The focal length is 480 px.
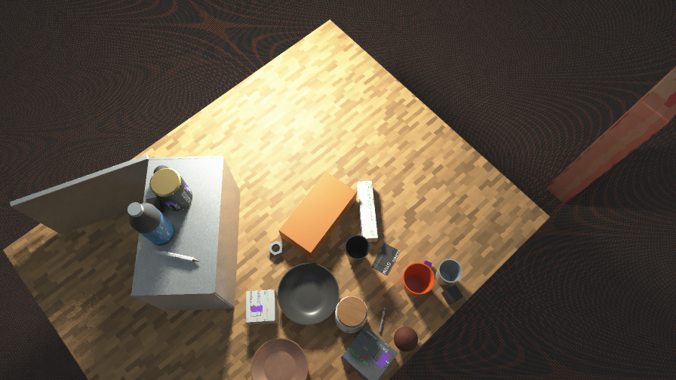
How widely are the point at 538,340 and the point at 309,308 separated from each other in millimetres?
1339

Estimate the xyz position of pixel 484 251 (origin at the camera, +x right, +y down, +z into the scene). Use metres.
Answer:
(0.443, 0.185, 1.455)

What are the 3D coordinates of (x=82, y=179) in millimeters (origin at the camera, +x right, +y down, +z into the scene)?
(-667, -27, 1260)

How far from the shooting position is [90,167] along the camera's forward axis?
2.51 meters

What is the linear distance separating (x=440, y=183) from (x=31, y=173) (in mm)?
2142

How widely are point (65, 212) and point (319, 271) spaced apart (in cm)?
73.6

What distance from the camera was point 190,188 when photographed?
125.4cm

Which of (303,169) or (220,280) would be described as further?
(303,169)

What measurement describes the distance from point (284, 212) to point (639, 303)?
5.994 feet

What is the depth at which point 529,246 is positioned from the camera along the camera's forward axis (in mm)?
2370

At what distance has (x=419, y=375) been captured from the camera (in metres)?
2.15

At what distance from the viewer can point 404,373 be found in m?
2.15

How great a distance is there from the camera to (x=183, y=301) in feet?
4.11

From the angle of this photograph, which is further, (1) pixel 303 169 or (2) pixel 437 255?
(1) pixel 303 169

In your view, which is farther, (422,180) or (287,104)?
(287,104)

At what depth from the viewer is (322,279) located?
1.41m

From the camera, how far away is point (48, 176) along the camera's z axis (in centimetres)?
248.9
